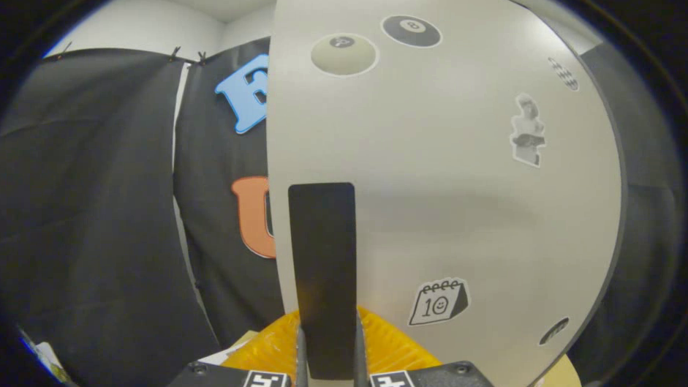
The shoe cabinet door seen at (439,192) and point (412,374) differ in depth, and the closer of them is point (412,374).
